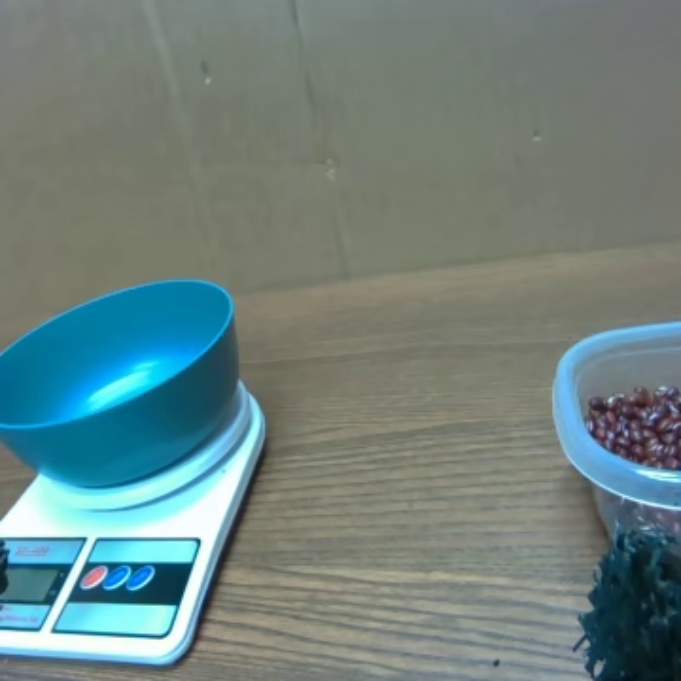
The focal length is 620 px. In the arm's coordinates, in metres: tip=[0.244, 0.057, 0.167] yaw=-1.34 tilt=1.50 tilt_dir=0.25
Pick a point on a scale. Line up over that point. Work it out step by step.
Scale: at (114, 547)
Where the gripper would land: below the image
Error right in the image ≈ -0.149 m
Error up in the image ≈ 0.177 m
Image right, in the arm's axes = (cos(yaw), sin(yaw)) = (cos(-1.34), sin(-1.34)) = (0.229, -0.973)
Image up, in the arm's axes = (-sin(yaw), cos(yaw)) = (0.973, 0.229)
Move = error right * image right + error up * image up = -0.149 * (0.229, -0.973) + 0.177 * (0.973, 0.229) = (0.138, 0.186) m
New position = tip + move = (0.244, 0.057) + (0.138, 0.186) = (0.382, 0.243) m
Length of the move = sqrt(0.138^2 + 0.186^2) = 0.232 m
Lined up already (within 0.02 m)? 0.232 >= 0.02, so no
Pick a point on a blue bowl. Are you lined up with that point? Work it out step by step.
Blue bowl: at (103, 356)
Where the gripper would land: below the image
Error right in the image ≈ -0.186 m
Error up in the image ≈ 0.330 m
Image right, in the arm's axes = (cos(yaw), sin(yaw)) = (cos(-1.34), sin(-1.34)) = (0.229, -0.973)
Image up, in the arm's axes = (-sin(yaw), cos(yaw)) = (0.973, 0.229)
Move = error right * image right + error up * image up = -0.186 * (0.229, -0.973) + 0.330 * (0.973, 0.229) = (0.278, 0.257) m
New position = tip + move = (0.244, 0.057) + (0.278, 0.257) = (0.522, 0.314) m
Length of the move = sqrt(0.278^2 + 0.257^2) = 0.379 m
Lined up (within 0.02 m)? 0.379 >= 0.02, so no
